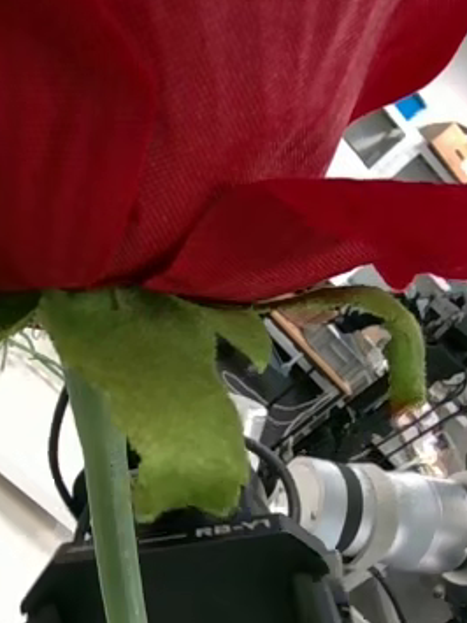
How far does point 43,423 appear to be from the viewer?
774mm

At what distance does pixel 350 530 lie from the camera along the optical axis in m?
0.469

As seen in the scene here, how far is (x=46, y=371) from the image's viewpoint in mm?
852

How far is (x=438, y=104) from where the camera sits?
4.788 m

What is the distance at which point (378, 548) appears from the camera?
48.6cm
